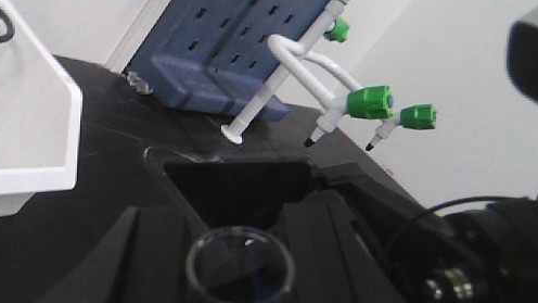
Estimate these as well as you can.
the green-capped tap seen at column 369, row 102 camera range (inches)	25.2
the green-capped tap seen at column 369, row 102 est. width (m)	0.052
